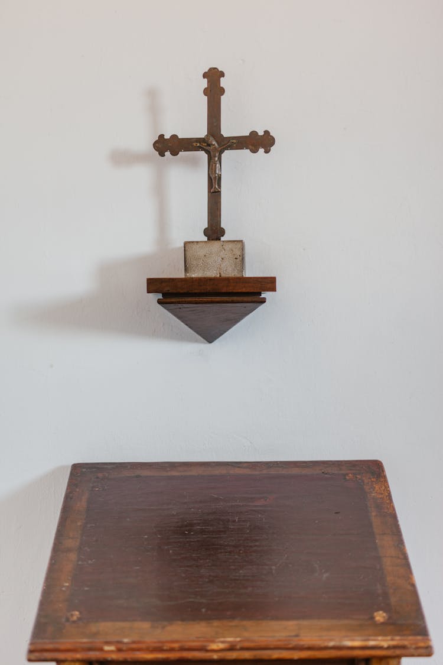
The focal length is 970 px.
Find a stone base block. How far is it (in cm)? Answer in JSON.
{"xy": [214, 259], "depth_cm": 169.4}
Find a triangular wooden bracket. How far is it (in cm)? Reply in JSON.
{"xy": [211, 301], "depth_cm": 165.4}
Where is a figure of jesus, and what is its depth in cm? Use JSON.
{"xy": [214, 158], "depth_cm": 171.1}
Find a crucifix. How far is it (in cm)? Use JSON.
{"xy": [214, 148], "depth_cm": 170.7}
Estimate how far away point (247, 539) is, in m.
1.624
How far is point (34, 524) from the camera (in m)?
1.862
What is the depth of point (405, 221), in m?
1.772
